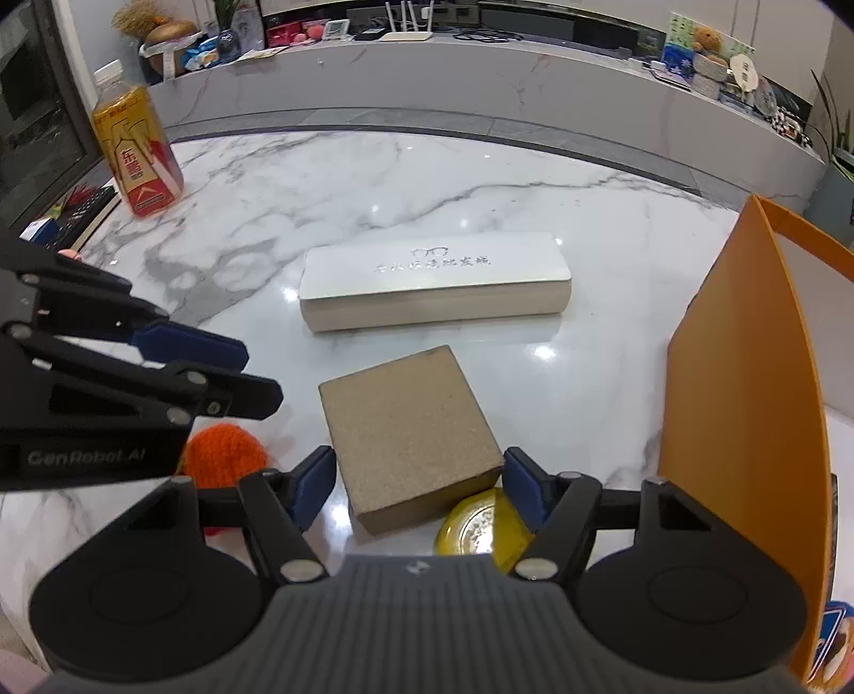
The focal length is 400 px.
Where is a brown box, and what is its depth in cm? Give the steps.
Pixel: (413, 442)
Opposite edges: (338, 462), (484, 417)
Span in the image = sqrt((484 - 338)^2 + (462 - 417)^2) = 153 px
True span: about 5.3 cm
Distance from the camera = focal length * true span / span in the image = 400 * 5.3 / 153 = 13.9 cm
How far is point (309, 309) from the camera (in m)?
0.21
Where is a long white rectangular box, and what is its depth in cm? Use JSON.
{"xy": [473, 275], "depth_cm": 21.1}
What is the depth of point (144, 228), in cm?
32.4
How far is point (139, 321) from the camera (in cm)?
13.5
